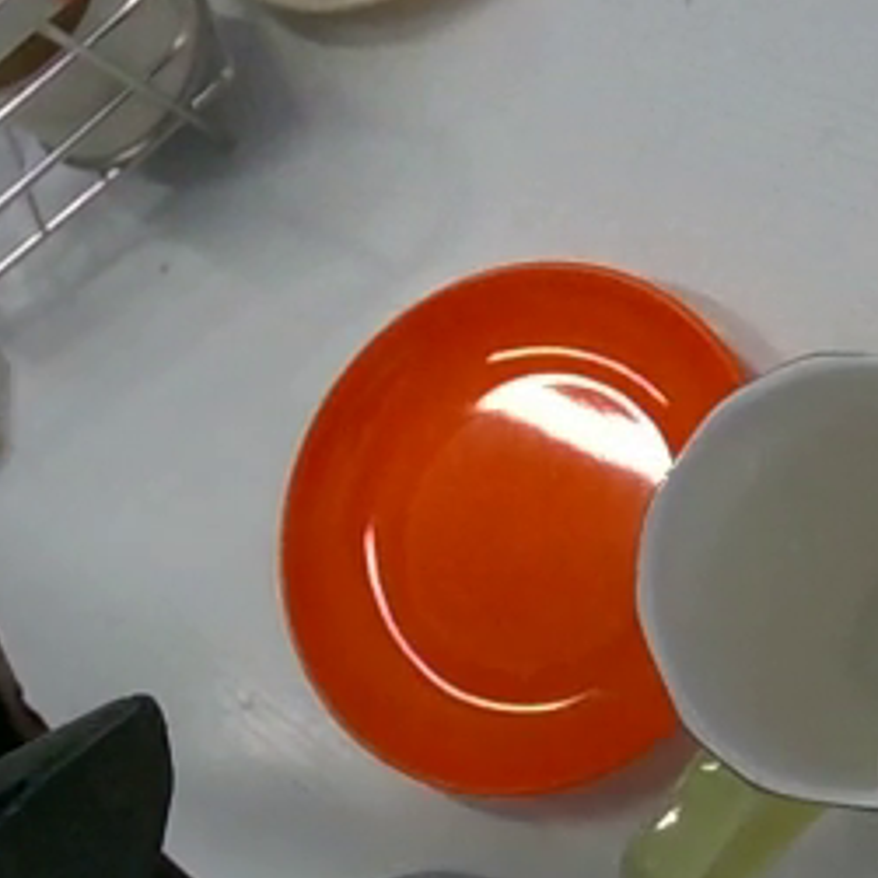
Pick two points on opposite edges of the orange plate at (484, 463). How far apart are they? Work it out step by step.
True size ~ 15.0 cm
Edge pixels: (445, 790), (549, 265)
Apparent size = sqrt((549 - 445)**2 + (790 - 265)**2) = 535 px
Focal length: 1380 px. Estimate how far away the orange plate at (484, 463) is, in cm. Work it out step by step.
Distance = focal length * true size / apparent size = 1380 * 15.0 / 535 = 38.7 cm
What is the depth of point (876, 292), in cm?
36.8
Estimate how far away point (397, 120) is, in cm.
44.4
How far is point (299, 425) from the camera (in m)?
0.436
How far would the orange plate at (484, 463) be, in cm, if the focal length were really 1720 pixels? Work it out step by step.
Distance = focal length * true size / apparent size = 1720 * 15.0 / 535 = 48.2 cm
